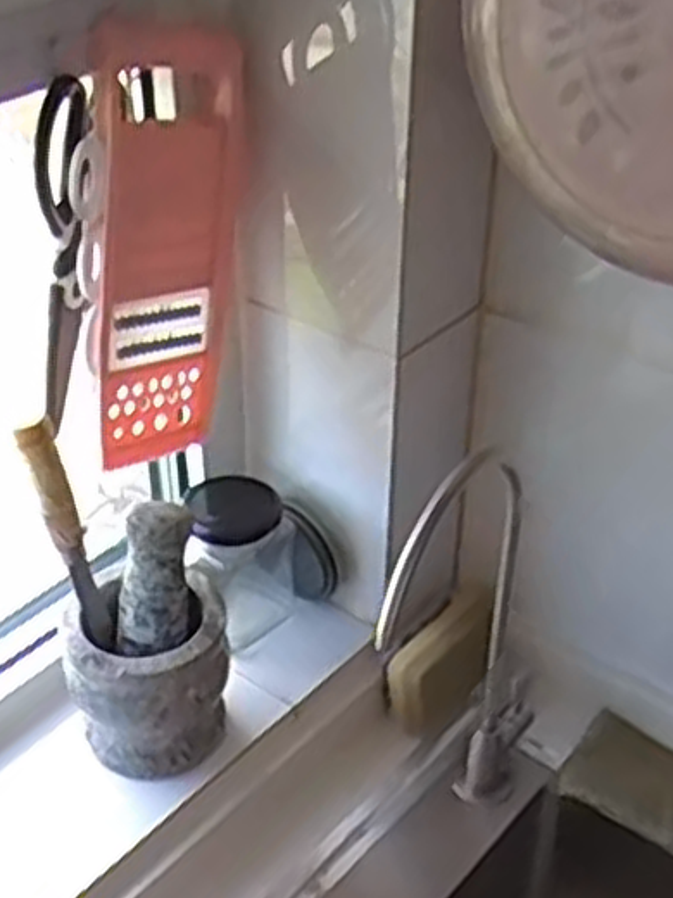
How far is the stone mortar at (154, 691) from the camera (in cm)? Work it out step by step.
Endpoints: (188, 567), (188, 770)
Physical span ≈ 13.1 cm
Span in pixels = 770 - 567 = 203 px
Focal length ≈ 1120 px
Depth = focal length * physical span / span in pixels = 1120 * 13.1 / 203 = 72.3 cm
